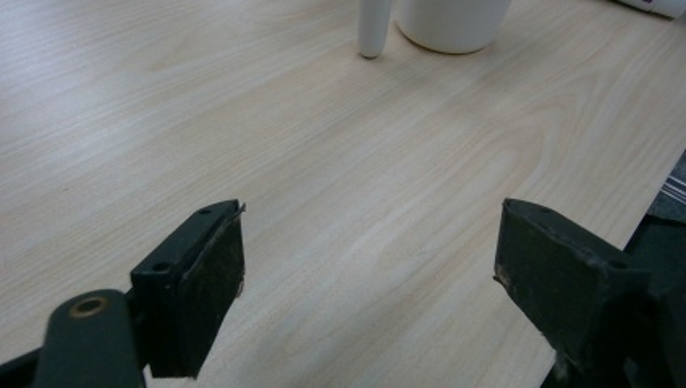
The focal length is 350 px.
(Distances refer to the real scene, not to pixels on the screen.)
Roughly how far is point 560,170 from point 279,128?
14.6cm

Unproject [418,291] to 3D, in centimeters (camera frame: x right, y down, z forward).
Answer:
(2.9, 3.8, 13.4)

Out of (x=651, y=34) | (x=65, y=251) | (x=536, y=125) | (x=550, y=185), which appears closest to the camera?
(x=65, y=251)

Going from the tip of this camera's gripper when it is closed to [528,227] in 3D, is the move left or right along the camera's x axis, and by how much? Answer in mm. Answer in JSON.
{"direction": "right", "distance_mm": 34}

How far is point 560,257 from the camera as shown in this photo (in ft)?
0.238

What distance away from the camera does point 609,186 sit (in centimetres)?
17.2

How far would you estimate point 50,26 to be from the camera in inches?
8.77

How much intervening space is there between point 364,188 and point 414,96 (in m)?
0.076

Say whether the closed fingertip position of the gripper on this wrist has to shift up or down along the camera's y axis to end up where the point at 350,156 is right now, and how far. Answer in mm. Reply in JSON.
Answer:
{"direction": "up", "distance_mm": 25}

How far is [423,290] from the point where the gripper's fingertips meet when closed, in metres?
0.043

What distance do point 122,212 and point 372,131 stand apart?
4.81 inches

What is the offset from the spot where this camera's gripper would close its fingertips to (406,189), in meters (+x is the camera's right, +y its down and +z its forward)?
(0.020, -0.008, 0.051)

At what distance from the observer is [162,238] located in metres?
0.140

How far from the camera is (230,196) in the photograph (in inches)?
6.08

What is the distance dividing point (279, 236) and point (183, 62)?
0.136m

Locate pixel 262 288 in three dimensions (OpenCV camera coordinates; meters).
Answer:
(-0.029, 0.035, 0.130)

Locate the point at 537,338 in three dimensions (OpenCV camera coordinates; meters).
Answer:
(0.071, 0.053, 0.126)

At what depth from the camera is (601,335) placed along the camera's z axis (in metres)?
0.065

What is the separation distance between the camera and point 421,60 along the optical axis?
227mm

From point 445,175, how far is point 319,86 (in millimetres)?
90

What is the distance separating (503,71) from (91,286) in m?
0.246

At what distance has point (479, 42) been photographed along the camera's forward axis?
0.738 ft

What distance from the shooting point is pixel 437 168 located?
172mm

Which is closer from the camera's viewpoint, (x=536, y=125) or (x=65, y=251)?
(x=65, y=251)

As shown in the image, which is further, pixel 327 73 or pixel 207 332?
pixel 327 73

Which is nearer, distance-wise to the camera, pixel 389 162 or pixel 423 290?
pixel 423 290

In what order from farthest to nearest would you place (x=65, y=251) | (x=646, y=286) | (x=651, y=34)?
1. (x=651, y=34)
2. (x=65, y=251)
3. (x=646, y=286)
